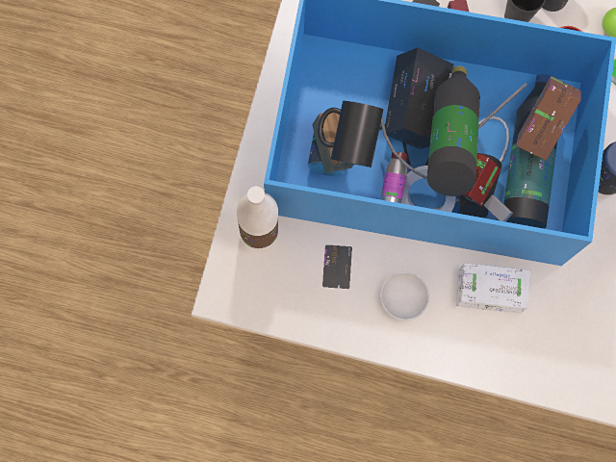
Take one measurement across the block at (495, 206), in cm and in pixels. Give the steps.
Real span ≈ 5.1 cm
Opposite edges: (488, 200), (507, 217)
Span in the image = √((507 − 488)² + (217 − 200)²) = 25 px
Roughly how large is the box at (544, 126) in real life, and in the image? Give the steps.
Real span ≈ 14.3 cm
Opposite edges: (530, 152), (567, 85)
Span in the image = √((567 − 530)² + (152 − 85)²) = 77 px
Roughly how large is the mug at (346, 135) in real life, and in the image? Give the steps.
Real span ≈ 11.0 cm
Opposite edges: (341, 161), (354, 102)
Span in the image = √((354 − 341)² + (161 − 102)²) = 60 px
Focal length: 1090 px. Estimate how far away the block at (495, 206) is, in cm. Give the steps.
Depth = focal length × real span / span in the image = 1090 × 5.1 / 25 = 222.4 cm
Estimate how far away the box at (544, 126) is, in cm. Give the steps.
Depth = focal length × real span / span in the image = 1090 × 14.3 / 77 = 202.4 cm
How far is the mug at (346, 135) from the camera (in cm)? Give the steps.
Depth = focal length × real span / span in the image = 1090 × 11.0 / 60 = 199.8 cm
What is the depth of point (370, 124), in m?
1.98
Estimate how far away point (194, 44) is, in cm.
323.8
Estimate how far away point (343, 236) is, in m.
2.17
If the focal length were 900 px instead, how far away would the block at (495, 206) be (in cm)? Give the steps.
Depth = focal length × real span / span in the image = 900 × 5.1 / 25 = 183.6 cm
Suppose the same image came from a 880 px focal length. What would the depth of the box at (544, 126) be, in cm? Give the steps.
Depth = focal length × real span / span in the image = 880 × 14.3 / 77 = 163.4 cm
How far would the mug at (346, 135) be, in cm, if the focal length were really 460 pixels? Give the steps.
Depth = focal length × real span / span in the image = 460 × 11.0 / 60 = 84.3 cm
